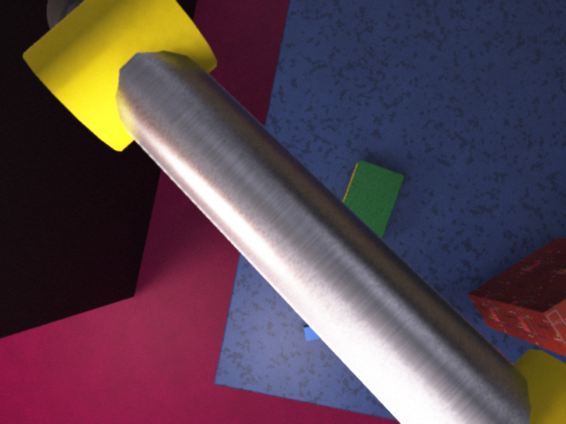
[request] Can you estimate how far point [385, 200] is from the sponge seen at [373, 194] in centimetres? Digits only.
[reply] 1.9
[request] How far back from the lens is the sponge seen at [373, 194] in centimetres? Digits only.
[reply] 70.5
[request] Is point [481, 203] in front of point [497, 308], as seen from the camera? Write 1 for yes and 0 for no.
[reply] 0
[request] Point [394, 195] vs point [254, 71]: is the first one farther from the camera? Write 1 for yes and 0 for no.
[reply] 0
